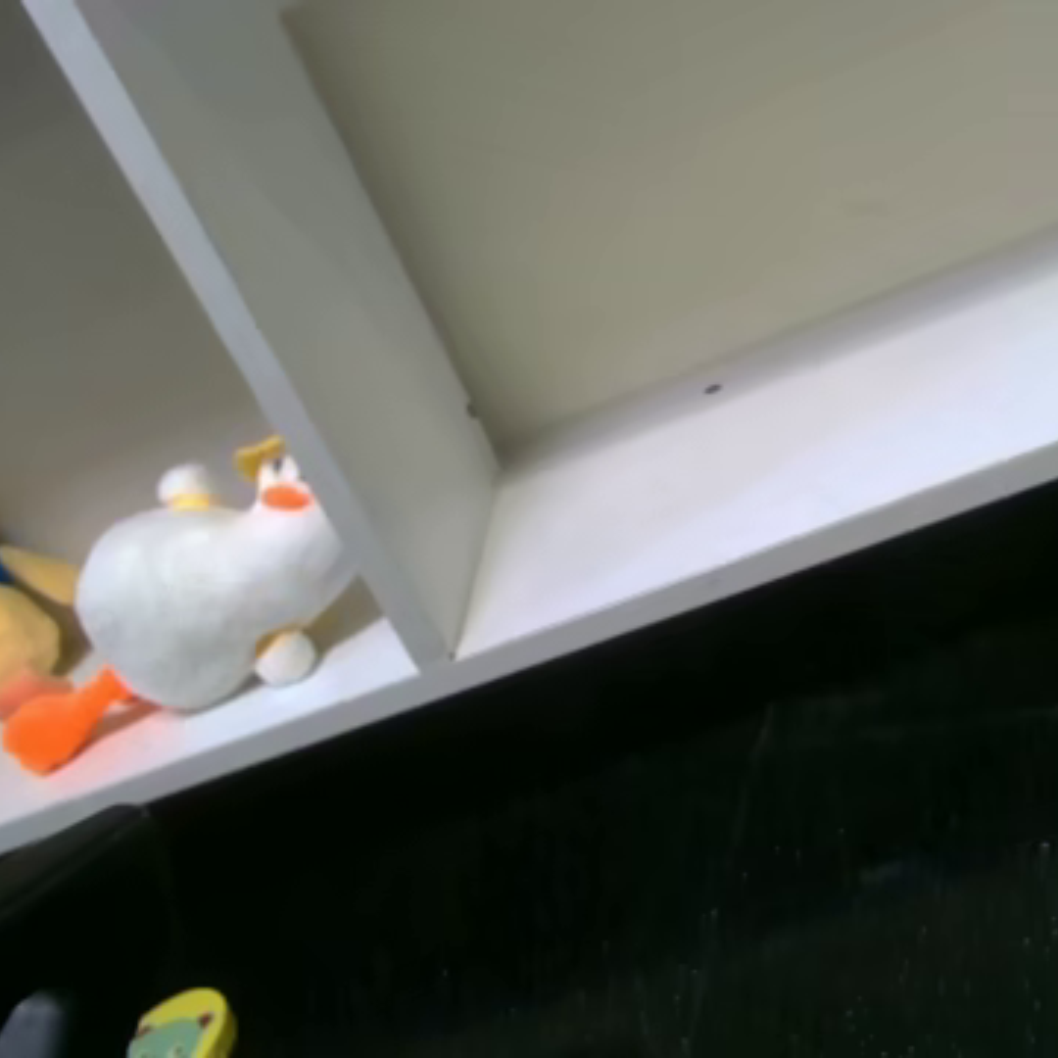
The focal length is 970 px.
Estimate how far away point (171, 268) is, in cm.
42.2
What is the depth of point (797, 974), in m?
0.278
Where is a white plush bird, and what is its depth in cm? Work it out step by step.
Pixel: (210, 577)
Edge pixels: (127, 517), (197, 707)
Size in the image = √((197 - 127)² + (707 - 517)²) = 202 px
True size ≈ 7.5 cm
Distance from the camera = focal length × true size / size in the image = 970 × 7.5 / 202 = 36.0 cm
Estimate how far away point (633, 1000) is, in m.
0.292
